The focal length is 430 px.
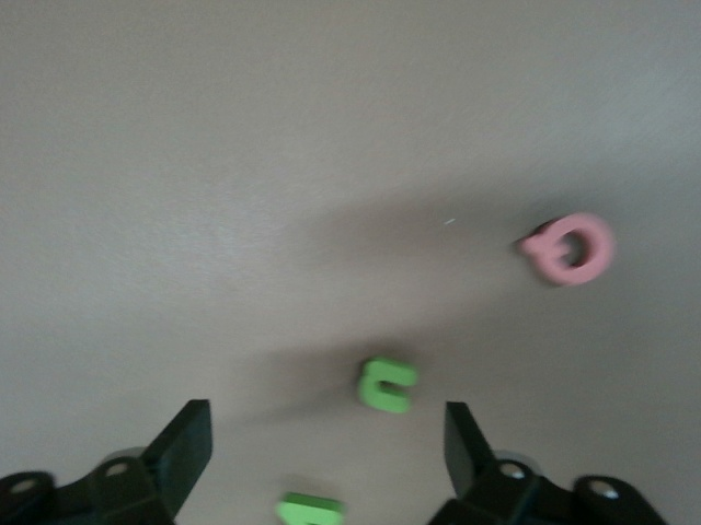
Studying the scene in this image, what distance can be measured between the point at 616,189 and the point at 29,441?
329 mm

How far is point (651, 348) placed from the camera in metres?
0.210

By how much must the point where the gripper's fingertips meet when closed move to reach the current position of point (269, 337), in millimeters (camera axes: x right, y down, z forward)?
(-32, -26, 52)

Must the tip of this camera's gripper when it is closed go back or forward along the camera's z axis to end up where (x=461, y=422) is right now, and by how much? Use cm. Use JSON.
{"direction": "back", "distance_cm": 3.0}

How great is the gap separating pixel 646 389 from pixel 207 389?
0.733 ft

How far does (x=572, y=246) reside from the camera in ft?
0.677

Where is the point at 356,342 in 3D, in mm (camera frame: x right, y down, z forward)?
(1, 38, 215)

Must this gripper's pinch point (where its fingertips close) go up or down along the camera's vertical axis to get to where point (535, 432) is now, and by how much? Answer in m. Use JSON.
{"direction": "down", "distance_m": 0.022}

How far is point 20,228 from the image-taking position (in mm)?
216

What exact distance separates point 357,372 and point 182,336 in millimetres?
92

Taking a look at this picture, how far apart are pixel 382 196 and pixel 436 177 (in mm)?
28

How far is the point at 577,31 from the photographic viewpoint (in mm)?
198

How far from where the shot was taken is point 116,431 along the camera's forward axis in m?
0.224

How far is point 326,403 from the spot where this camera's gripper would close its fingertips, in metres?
0.055

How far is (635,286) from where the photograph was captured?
0.207 meters

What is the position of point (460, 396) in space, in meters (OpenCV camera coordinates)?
(0.054, 0.066, 0.215)

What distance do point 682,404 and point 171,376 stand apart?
261 mm

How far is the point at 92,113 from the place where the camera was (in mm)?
209

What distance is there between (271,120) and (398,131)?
0.204 feet

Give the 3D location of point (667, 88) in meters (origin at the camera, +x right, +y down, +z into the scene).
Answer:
(0.148, -0.085, 0.199)

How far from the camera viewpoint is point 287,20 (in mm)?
202

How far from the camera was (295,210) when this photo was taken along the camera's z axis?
210 millimetres
